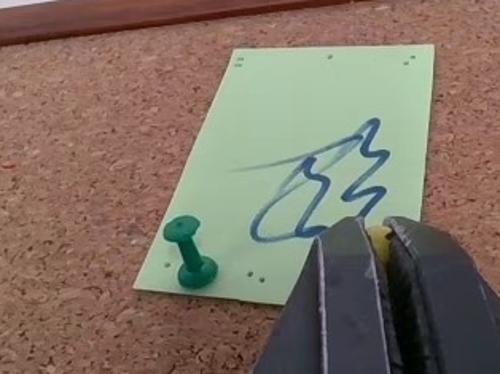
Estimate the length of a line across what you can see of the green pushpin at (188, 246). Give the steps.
Physical size ≈ 1.5 cm
Edge pixels: (178, 217), (202, 287)
Size in pixels = √((202 − 178)² + (287 − 217)²) = 74 px
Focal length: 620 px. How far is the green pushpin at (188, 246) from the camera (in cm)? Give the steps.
Distance = focal length × physical size / size in pixels = 620 × 1.5 / 74 = 12.6 cm
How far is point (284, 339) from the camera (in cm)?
7.1
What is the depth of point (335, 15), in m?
0.180
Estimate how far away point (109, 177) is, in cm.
14.9
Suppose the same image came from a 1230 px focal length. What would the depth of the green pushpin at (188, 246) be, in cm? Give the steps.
Distance = focal length × physical size / size in pixels = 1230 × 1.5 / 74 = 24.9 cm
